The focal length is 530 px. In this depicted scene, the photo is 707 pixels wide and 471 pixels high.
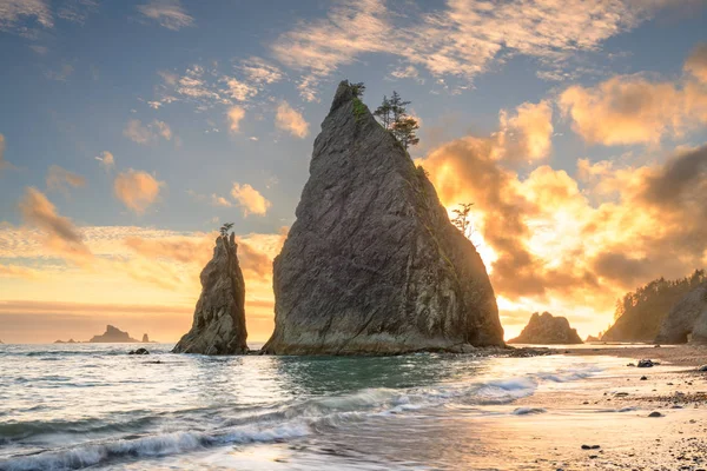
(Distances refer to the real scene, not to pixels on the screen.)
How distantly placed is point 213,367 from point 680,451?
45698 mm

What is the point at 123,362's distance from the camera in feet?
212

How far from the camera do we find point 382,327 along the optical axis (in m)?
74.9

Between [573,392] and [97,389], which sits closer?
[573,392]

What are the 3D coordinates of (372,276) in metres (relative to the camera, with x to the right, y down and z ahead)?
(2.89, 6.04, 78.81)

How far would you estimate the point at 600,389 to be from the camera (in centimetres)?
2462

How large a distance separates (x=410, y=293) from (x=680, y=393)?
185 feet

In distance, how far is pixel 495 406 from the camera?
65.4 feet

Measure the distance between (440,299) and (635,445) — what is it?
66147 mm

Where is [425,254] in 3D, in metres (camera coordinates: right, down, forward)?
(10.58, 2.84, 77.50)

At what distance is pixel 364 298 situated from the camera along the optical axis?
254 ft

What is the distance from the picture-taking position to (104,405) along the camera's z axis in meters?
21.4

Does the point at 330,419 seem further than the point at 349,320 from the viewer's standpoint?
No

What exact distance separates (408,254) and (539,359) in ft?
78.8

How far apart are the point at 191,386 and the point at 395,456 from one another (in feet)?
72.7

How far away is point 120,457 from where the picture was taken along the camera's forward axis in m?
12.0

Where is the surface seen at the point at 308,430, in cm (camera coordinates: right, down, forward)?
(-132, 566, 1539)

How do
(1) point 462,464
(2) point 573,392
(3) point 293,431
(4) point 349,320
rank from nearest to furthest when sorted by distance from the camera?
(1) point 462,464 < (3) point 293,431 < (2) point 573,392 < (4) point 349,320

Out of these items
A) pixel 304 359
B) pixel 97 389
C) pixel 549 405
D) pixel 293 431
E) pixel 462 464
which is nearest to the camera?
pixel 462 464

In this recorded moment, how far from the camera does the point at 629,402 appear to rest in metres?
18.4

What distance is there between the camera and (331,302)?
79312 mm

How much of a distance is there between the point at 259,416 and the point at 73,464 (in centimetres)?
687

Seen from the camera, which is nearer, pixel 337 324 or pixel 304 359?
pixel 304 359
